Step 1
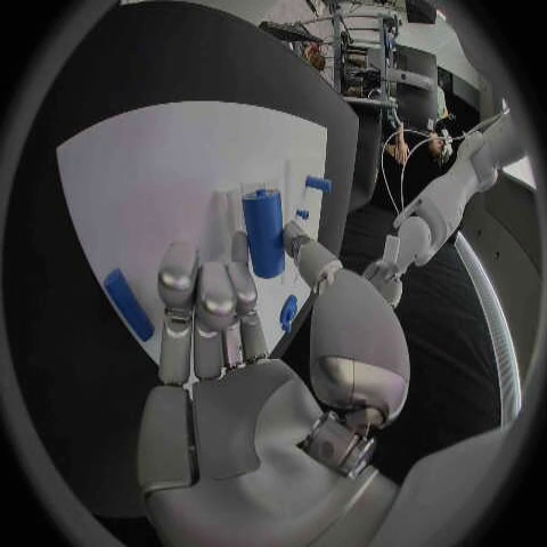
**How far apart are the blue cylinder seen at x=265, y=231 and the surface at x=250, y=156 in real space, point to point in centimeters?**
8 cm

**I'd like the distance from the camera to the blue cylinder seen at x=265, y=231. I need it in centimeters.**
13 cm

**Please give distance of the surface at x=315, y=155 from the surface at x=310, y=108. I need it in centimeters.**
7 cm

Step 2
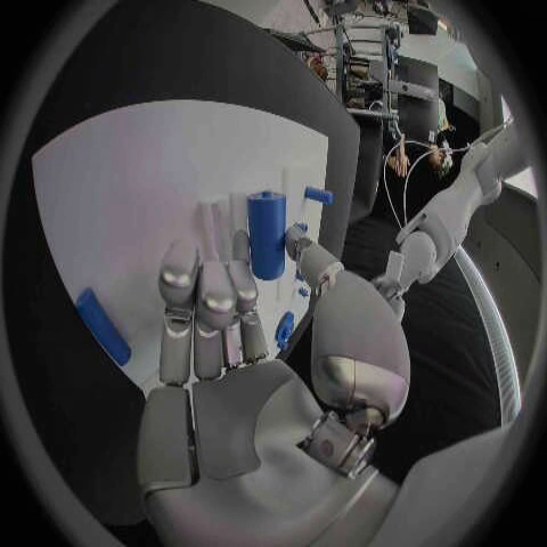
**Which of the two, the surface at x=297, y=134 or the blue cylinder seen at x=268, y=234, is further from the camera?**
The surface at x=297, y=134

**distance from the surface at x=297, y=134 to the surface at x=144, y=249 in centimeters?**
22 cm

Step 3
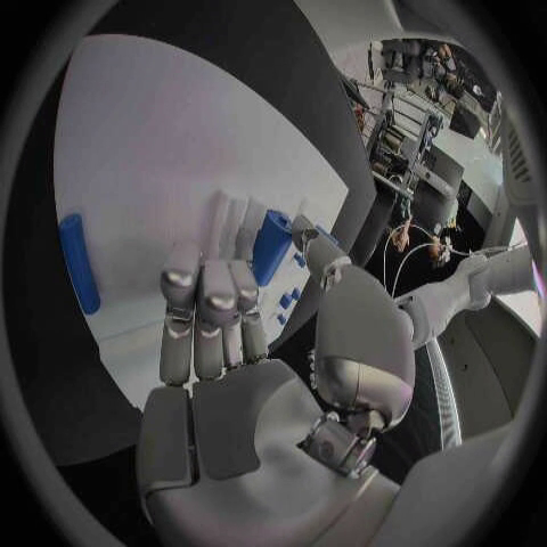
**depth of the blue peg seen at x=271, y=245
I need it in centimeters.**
15 cm

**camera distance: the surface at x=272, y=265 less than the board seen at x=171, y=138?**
No

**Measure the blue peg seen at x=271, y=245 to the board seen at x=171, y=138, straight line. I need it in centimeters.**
11 cm

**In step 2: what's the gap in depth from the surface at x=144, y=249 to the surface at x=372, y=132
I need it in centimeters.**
74 cm

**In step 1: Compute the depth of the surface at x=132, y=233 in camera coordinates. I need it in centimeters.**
8 cm

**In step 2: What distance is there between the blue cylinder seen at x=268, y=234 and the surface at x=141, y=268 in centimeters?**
11 cm

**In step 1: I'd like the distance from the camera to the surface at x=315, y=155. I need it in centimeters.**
25 cm

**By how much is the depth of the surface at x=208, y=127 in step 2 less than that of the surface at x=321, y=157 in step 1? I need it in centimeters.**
18 cm

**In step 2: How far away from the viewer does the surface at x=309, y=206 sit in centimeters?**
27 cm

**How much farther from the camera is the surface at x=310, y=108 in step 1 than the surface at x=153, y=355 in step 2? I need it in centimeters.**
9 cm

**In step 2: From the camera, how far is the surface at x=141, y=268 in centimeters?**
9 cm

